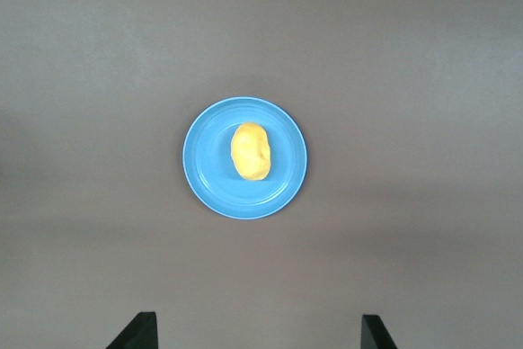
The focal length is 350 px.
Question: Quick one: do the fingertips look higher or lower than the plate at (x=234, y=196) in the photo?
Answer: lower

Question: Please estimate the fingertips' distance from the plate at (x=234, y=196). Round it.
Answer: 0.43 m

